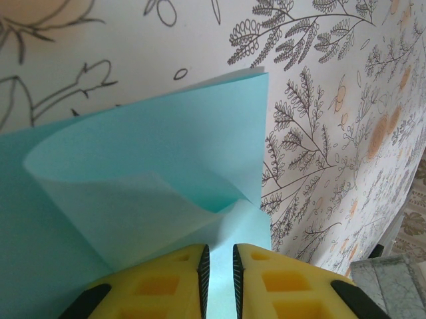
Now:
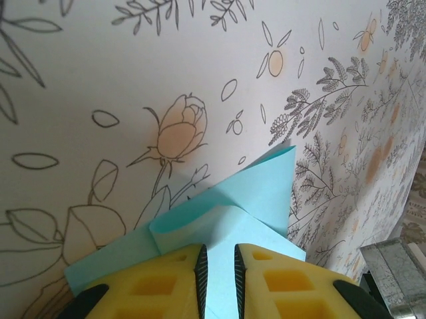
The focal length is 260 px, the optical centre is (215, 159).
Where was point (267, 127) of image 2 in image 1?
[225, 33]
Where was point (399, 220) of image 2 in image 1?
[401, 209]
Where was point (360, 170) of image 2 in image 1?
[361, 139]
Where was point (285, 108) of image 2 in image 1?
[254, 11]
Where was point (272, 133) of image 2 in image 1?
[233, 46]
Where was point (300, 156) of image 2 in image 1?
[281, 97]
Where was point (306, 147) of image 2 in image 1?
[289, 86]
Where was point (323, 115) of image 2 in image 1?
[314, 46]
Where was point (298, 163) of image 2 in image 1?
[278, 107]
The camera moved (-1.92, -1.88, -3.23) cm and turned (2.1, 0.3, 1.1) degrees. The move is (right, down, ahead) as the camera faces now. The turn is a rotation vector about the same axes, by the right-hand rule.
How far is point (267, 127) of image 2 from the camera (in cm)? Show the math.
In image 1: (225, 33)
Lens distortion: small
Without the rotation = (225, 33) rotated by (-2.1, -0.3, -1.1) degrees = (221, 44)
Disparity in y = 44 - 127 = -83 px
Pixels from centre = 44 - 159 = -115 px
Depth = (focal length * move down - pixels from centre * move ahead) / disparity = (260 * (-1.88) - (-115) * (-3.23)) / (-83) = (-488.8 - 371.45) / (-83) = -860.25 / (-83) = 10.4 cm
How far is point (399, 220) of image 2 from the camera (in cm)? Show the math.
In image 1: (401, 209)
Lens distortion: small
Without the rotation = (401, 209) rotated by (-2.1, -0.3, -1.1) degrees = (401, 215)
Disparity in y = 215 - 220 = -5 px, too small to triangulate
Depth by eye ≈ 57.5 cm
